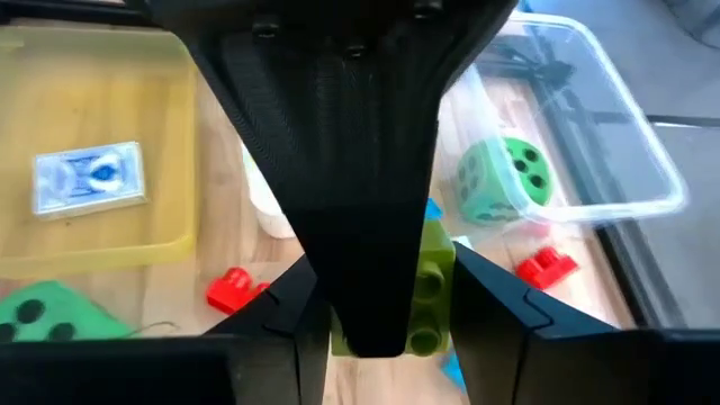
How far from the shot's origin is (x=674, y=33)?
2487mm

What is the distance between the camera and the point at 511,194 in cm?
29.7

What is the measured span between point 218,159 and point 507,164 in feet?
1.019

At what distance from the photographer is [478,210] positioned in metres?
0.401

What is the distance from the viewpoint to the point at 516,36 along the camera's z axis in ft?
1.667

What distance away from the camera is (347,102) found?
0.201 ft

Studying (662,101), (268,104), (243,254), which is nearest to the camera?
(268,104)

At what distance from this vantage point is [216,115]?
45.2 cm

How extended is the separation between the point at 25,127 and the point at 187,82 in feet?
0.561

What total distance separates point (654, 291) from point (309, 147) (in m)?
0.538

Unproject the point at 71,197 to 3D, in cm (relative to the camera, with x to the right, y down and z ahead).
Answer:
(-27.5, -0.3, 34.9)

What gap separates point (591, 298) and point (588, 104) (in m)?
0.233

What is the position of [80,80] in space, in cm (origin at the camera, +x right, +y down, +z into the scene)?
(-32.5, -14.1, 42.6)

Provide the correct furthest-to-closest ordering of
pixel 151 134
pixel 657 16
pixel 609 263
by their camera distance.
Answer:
1. pixel 657 16
2. pixel 609 263
3. pixel 151 134

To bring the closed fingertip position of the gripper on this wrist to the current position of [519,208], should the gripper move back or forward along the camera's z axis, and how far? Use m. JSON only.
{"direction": "forward", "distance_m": 0.188}

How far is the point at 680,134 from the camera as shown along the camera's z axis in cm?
201.1

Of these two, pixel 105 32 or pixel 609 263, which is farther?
pixel 609 263

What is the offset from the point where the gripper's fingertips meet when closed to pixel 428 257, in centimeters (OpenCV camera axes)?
(0.7, -0.5, -2.0)

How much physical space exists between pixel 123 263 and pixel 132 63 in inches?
10.12

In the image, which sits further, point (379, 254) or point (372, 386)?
point (372, 386)

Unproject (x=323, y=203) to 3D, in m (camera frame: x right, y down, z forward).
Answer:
(-0.006, 0.001, 0.068)

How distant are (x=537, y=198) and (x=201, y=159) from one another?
14.62 inches

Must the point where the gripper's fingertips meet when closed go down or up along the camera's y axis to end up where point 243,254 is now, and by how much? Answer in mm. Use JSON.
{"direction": "down", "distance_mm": 38}

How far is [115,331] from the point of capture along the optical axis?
0.892 feet

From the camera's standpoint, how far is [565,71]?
474 millimetres

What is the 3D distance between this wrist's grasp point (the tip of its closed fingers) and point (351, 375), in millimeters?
280

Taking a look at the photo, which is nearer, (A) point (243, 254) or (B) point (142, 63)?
(A) point (243, 254)
